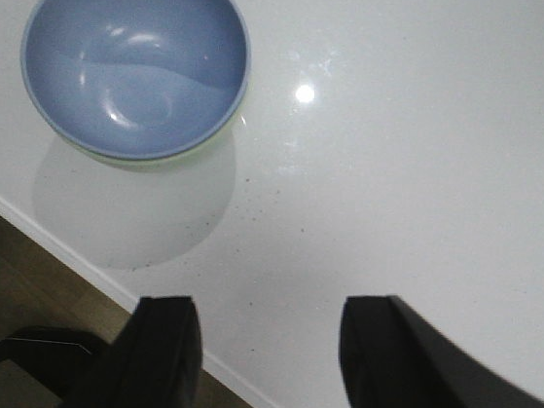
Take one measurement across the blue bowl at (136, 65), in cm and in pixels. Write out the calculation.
True size ≈ 13.2 cm
Edge pixels: (22, 71), (245, 71)
Size in the image = 245 − 22 = 223 px
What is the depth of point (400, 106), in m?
0.370
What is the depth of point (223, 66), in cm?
33.0
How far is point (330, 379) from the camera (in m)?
0.304
